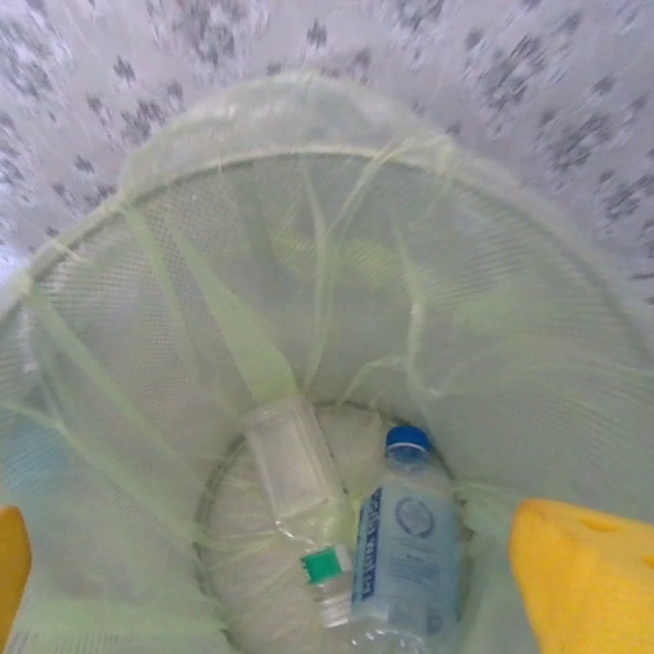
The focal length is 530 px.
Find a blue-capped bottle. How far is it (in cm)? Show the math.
Position in the image: (408, 555)
Edges: (358, 536), (459, 542)
Size in the image = sqrt((459 - 358)^2 + (542 - 536)^2) = 101 px
Actual size: about 7.1 cm
Depth = focal length * actual size / size in the image = 530 * 7.1 / 101 = 37.3 cm
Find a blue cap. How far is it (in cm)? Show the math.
Position in the image: (405, 435)
Edges: (386, 437), (429, 439)
Size in the image = sqrt((429 - 386)^2 + (439 - 437)^2) = 43 px
Actual size: about 3.3 cm
Depth = focal length * actual size / size in the image = 530 * 3.3 / 43 = 40.7 cm
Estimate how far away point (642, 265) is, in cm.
48.7
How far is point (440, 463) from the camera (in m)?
0.405
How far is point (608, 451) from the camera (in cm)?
18.0
